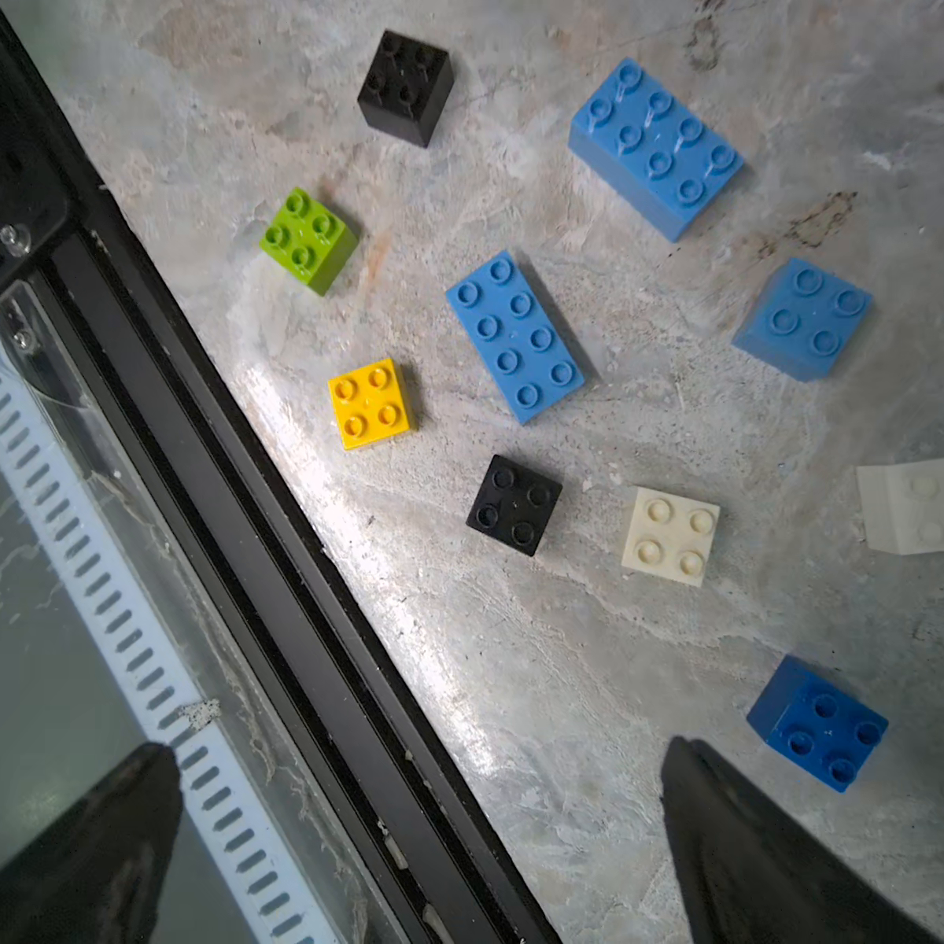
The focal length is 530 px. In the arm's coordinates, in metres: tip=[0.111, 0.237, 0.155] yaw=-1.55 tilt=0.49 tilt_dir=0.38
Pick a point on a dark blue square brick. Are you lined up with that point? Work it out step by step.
Dark blue square brick: pixel (809, 719)
Where the gripper would land: (474, 581)
Error right in the image ~ 0.129 m
Error up in the image ~ -0.041 m
Image right, in the arm's axes = (cos(yaw), sin(yaw)) = (cos(-1.55), sin(-1.55)) = (0.021, -1.000)
Image up, in the arm's axes = (-sin(yaw), cos(yaw)) = (1.000, 0.021)
Move = error right * image right + error up * image up = 0.129 * (0.021, -1.000) + (-0.041) * (1.000, 0.021) = (-0.038, -0.130) m
New position = tip + move = (0.111, 0.237) + (-0.038, -0.130) = (0.073, 0.107) m
Length of the move = sqrt((-0.038)**2 + (-0.130)**2) = 0.135 m
Lined up (within 0.02 m)? 0.135 >= 0.02, so no
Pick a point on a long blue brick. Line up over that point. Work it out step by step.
Long blue brick: pixel (641, 139)
Where the gripper would land: (474, 581)
Error right in the image ~ 0.067 m
Error up in the image ~ 0.170 m
Image right, in the arm's axes = (cos(yaw), sin(yaw)) = (cos(-1.55), sin(-1.55)) = (0.021, -1.000)
Image up, in the arm's axes = (-sin(yaw), cos(yaw)) = (1.000, 0.021)
Move = error right * image right + error up * image up = 0.067 * (0.021, -1.000) + 0.170 * (1.000, 0.021) = (0.171, -0.063) m
New position = tip + move = (0.111, 0.237) + (0.171, -0.063) = (0.282, 0.174) m
Length of the move = sqrt(0.171**2 + (-0.063)**2) = 0.182 m
Lined up to begin with (within 0.02 m)? 0.182 >= 0.02, so no
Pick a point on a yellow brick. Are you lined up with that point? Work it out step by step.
Yellow brick: pixel (368, 391)
Where the gripper would land: (474, 581)
Error right in the image ~ -0.046 m
Error up in the image ~ 0.081 m
Image right, in the arm's axes = (cos(yaw), sin(yaw)) = (cos(-1.55), sin(-1.55)) = (0.021, -1.000)
Image up, in the arm's axes = (-sin(yaw), cos(yaw)) = (1.000, 0.021)
Move = error right * image right + error up * image up = -0.046 * (0.021, -1.000) + 0.081 * (1.000, 0.021) = (0.080, 0.048) m
New position = tip + move = (0.111, 0.237) + (0.080, 0.048) = (0.191, 0.285) m
Length of the move = sqrt(0.080**2 + 0.048**2) = 0.093 m
Lined up (within 0.02 m)? 0.093 >= 0.02, so no
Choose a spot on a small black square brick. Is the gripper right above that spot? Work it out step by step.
Small black square brick: pixel (410, 76)
Where the gripper would land: (474, 581)
Error right in the image ~ -0.028 m
Error up in the image ~ 0.209 m
Image right, in the arm's axes = (cos(yaw), sin(yaw)) = (cos(-1.55), sin(-1.55)) = (0.021, -1.000)
Image up, in the arm's axes = (-sin(yaw), cos(yaw)) = (1.000, 0.021)
Move = error right * image right + error up * image up = -0.028 * (0.021, -1.000) + 0.209 * (1.000, 0.021) = (0.208, 0.032) m
New position = tip + move = (0.111, 0.237) + (0.208, 0.032) = (0.319, 0.269) m
Length of the move = sqrt(0.208**2 + 0.032**2) = 0.210 m
Lined up (within 0.02 m)? 0.210 >= 0.02, so no
